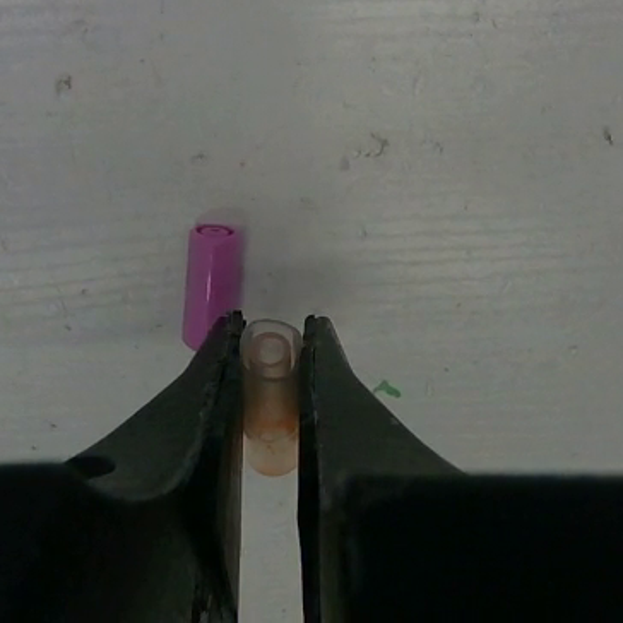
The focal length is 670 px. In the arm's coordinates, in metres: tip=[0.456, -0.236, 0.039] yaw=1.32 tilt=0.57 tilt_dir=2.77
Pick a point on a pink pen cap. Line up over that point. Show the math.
Pink pen cap: at (214, 259)
Spot straight below the gripper: (288, 327)
Offset right in the picture ≈ -0.017 m
Offset up in the picture ≈ 0.010 m
Picture right, in the arm's axes = (cos(yaw), sin(yaw)) = (cos(1.32), sin(1.32)) = (0.248, 0.969)
Picture up, in the arm's axes = (-sin(yaw), cos(yaw)) = (-0.969, 0.248)
Move = offset right × picture right + offset up × picture up = -0.017 × (0.248, 0.969) + 0.010 × (-0.969, 0.248) = (-0.014, -0.014) m
New position = tip + move = (0.456, -0.236) + (-0.014, -0.014) = (0.442, -0.250) m
Length of the move = √((-0.014)² + (-0.014)²) = 0.01980 m
Lined up already (within 0.02 m)? 0.01980 < 0.02, so yes
